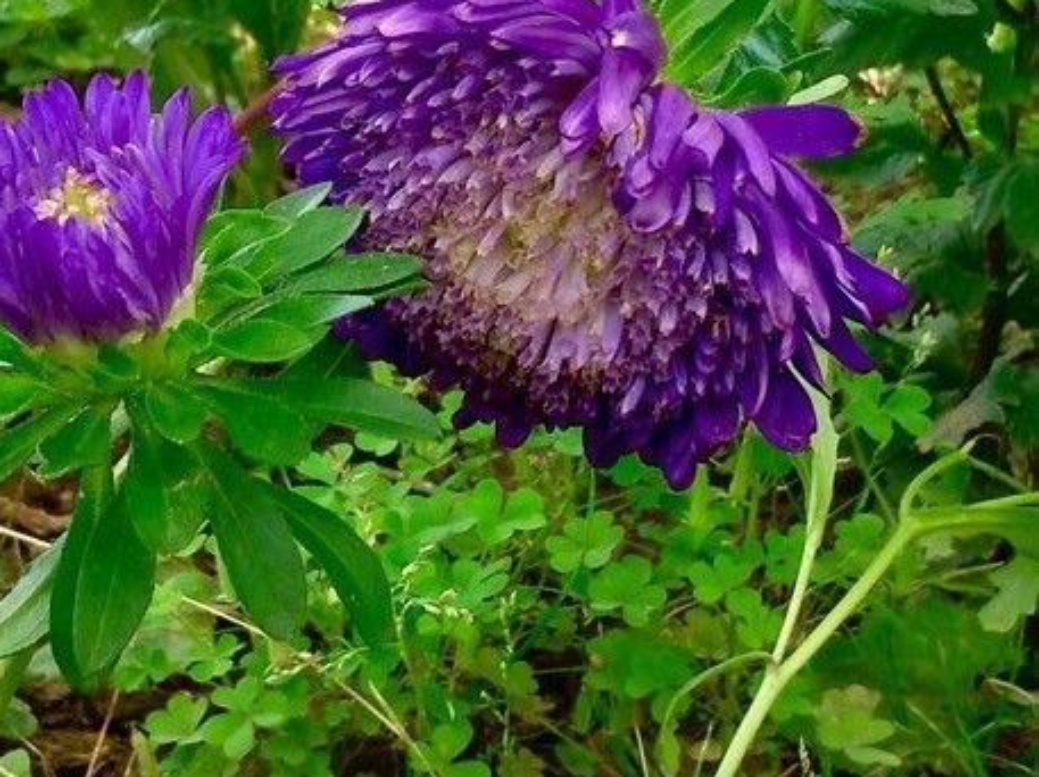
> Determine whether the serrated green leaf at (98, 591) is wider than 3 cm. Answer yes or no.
no
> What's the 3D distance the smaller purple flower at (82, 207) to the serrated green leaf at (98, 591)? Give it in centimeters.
about 5.4 cm
